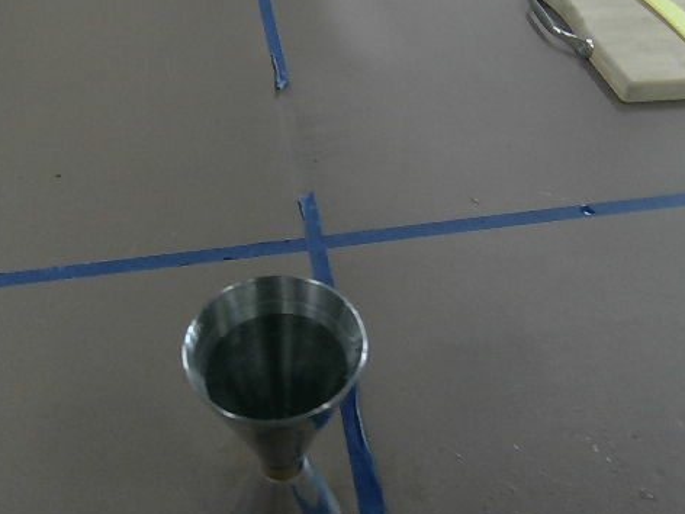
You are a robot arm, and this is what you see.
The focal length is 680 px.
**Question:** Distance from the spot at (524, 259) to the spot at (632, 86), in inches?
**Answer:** 7.0in

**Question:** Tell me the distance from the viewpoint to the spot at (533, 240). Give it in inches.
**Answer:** 14.7in

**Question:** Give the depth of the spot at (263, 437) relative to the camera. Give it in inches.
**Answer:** 7.1in

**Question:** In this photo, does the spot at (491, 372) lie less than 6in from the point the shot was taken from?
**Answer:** no

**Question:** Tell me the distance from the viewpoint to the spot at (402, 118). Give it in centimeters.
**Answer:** 45.0cm

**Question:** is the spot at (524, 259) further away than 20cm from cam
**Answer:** yes

